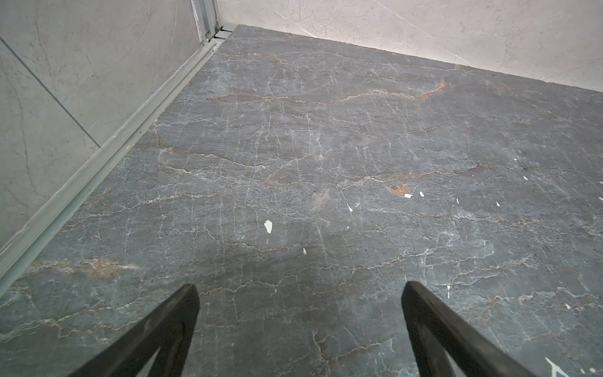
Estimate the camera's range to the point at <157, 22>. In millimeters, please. That's 302 millimeters.
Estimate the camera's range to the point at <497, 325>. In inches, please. About 5.6 inches.
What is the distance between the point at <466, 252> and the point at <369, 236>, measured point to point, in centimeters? Around 7.8 centimeters, point to point.
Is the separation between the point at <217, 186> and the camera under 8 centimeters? no
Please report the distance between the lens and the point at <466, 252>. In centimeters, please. The point at <466, 252> sits about 16.9 centimeters away.
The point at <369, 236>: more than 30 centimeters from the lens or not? no
